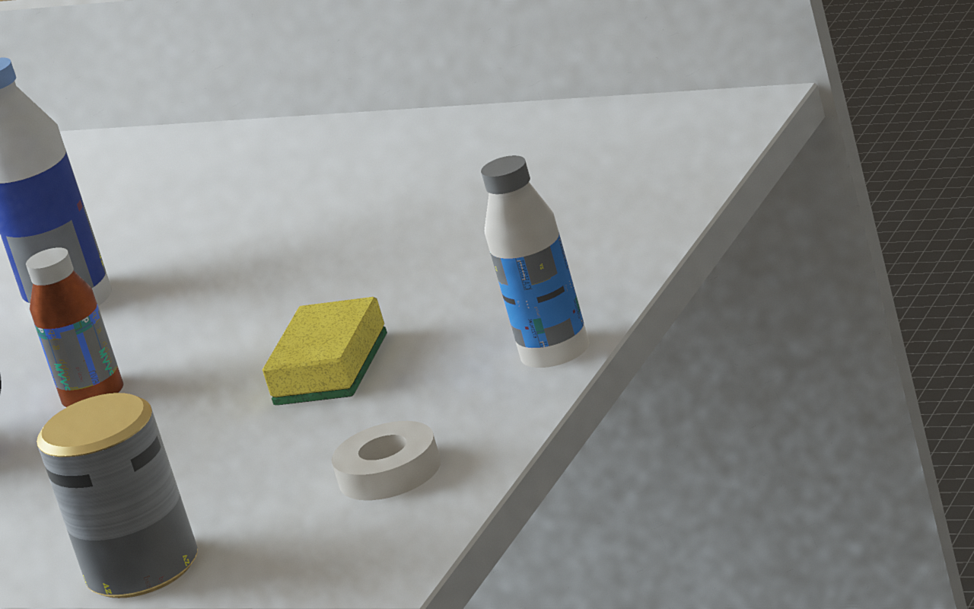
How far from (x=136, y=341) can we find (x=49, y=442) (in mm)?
383

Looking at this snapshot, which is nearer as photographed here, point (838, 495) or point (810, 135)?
point (810, 135)

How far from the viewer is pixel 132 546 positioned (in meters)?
2.485

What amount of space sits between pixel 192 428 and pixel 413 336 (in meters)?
0.165

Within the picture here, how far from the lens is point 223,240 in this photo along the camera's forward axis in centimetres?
297.5

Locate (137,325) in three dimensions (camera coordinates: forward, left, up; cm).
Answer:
(287.7, 25.1, -1.5)

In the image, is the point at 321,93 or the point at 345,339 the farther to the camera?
the point at 321,93

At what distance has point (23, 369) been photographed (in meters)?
2.859

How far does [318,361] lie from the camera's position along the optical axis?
267.5cm

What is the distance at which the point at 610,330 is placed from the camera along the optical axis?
2.671 meters

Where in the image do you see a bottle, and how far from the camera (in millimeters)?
(531, 267), 2613 millimeters

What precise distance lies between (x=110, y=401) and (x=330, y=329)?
249mm

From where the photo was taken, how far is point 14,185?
2.874 metres

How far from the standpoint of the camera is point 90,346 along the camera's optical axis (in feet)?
9.049

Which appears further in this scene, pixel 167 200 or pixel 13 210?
pixel 167 200

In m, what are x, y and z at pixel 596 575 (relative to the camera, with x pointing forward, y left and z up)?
(3.269, -0.089, -0.221)

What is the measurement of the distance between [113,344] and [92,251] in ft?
0.305

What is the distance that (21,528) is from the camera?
2.631m
